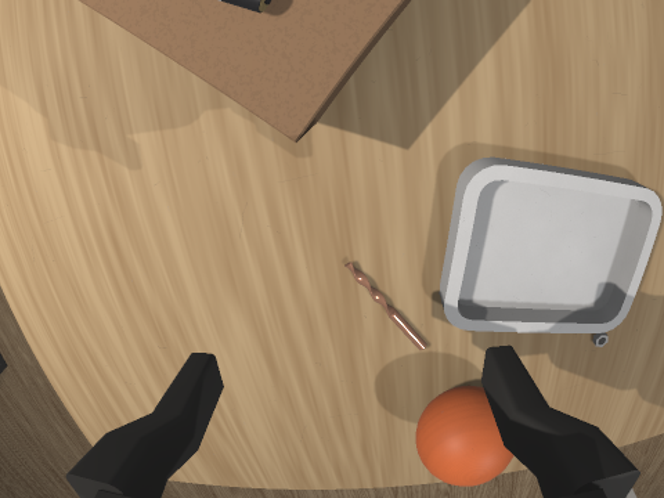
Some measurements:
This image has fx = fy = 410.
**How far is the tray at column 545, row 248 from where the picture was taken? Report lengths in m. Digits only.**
0.209

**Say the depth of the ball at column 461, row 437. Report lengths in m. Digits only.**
0.207

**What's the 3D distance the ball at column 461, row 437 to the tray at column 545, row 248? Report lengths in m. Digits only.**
0.117

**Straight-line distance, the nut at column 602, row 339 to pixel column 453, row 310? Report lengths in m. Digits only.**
0.123

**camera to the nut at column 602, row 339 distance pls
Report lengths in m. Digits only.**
0.234

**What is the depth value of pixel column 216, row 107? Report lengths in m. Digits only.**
0.197

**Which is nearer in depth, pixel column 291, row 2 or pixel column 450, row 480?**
pixel column 291, row 2

